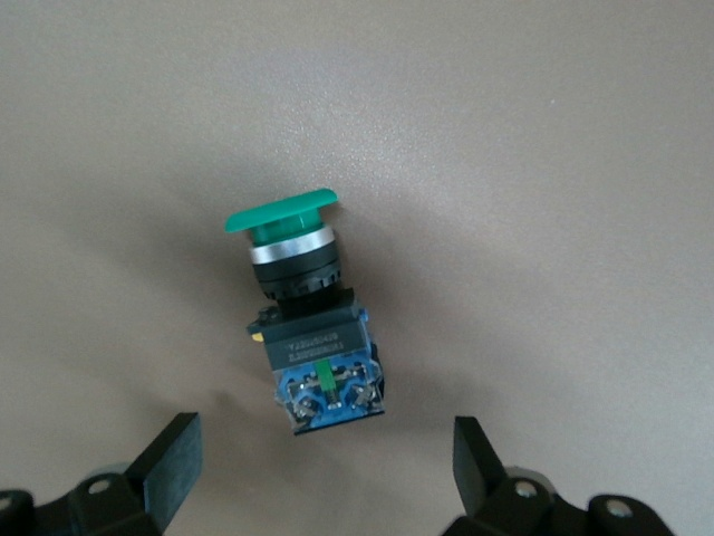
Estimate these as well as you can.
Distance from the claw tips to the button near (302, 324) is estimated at 4.7 cm.
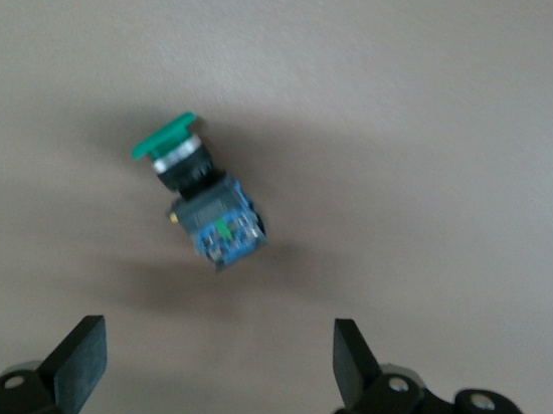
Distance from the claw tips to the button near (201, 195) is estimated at 6.6 cm.
